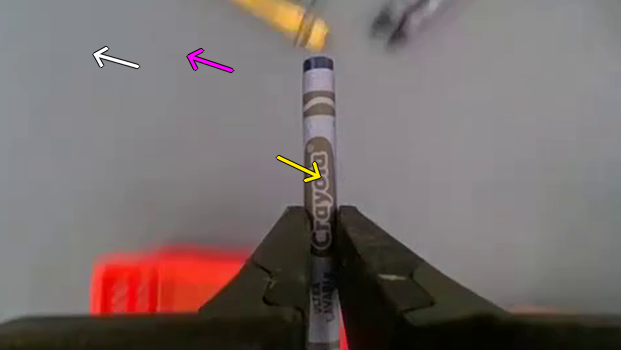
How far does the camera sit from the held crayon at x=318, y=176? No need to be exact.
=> 10 cm
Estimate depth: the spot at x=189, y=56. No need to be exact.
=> 21 cm
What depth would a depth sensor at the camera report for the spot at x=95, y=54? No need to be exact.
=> 20 cm
